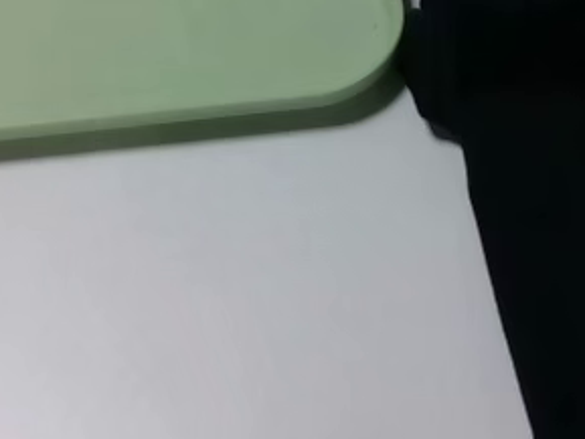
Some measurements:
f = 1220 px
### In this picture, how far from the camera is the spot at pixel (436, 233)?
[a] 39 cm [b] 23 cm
[a]

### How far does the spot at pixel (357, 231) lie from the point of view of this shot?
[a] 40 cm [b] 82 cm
[a]

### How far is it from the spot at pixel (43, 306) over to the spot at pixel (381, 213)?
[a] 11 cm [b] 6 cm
[a]

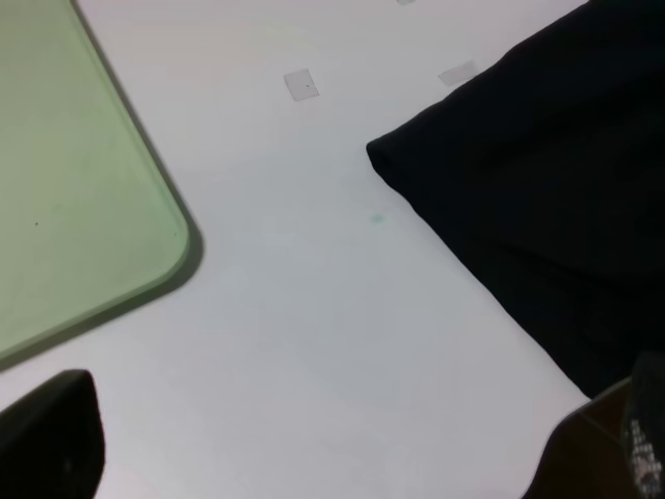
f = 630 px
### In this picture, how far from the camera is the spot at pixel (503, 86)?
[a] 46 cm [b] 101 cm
[a]

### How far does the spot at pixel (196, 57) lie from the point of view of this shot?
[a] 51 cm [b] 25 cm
[a]

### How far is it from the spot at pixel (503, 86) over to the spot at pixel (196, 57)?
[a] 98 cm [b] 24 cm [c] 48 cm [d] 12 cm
[b]

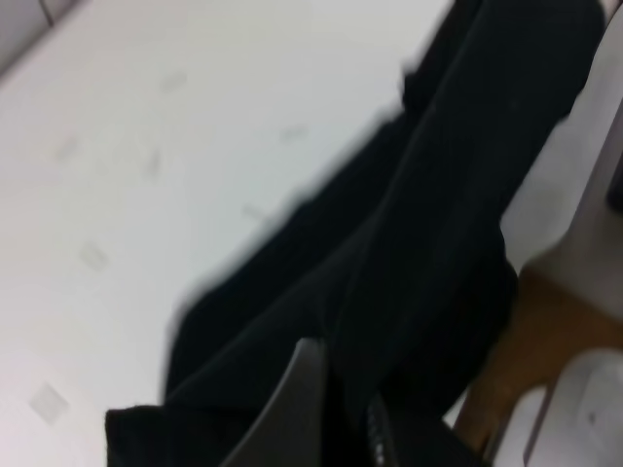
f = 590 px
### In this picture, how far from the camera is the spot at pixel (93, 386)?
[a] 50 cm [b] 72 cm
[a]

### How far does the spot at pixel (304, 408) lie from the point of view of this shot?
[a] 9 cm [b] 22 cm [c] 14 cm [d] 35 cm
[a]

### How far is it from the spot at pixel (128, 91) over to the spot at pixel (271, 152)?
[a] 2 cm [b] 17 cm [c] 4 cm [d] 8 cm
[b]

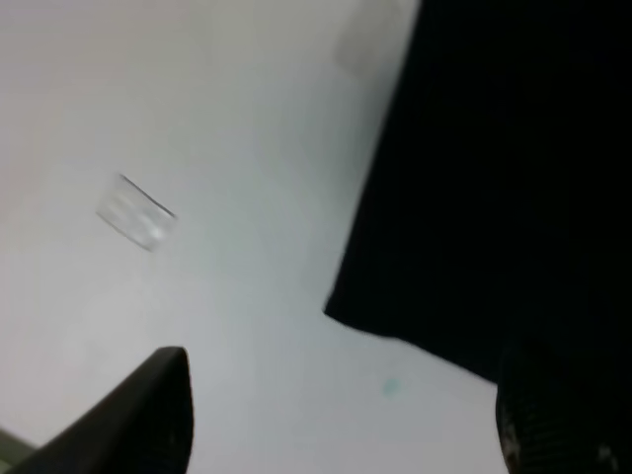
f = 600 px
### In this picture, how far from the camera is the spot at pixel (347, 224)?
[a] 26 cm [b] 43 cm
[a]

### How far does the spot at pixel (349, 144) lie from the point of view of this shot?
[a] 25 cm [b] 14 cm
[a]

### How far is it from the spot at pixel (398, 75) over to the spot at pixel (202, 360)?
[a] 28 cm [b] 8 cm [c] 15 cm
[c]

